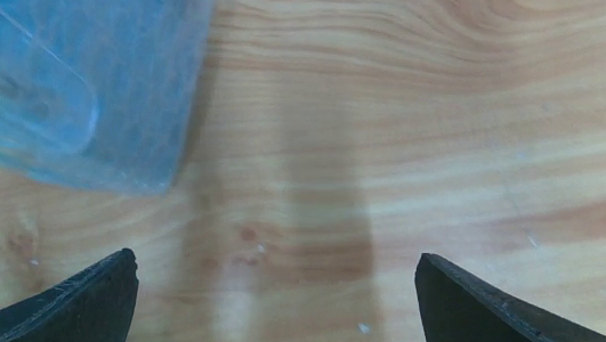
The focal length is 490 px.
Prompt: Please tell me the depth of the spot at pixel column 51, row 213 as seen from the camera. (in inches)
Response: The depth is 7.6 in.

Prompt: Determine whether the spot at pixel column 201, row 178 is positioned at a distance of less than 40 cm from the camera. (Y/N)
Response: Y

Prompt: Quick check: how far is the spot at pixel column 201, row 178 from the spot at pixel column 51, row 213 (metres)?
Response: Approximately 0.063 m.

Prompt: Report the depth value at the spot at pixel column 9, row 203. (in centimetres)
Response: It's 19.2 cm away.

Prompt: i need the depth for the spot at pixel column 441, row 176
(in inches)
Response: About 7.5 in from the camera.

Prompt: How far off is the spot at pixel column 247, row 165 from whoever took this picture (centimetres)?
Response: 19.2 cm from the camera.

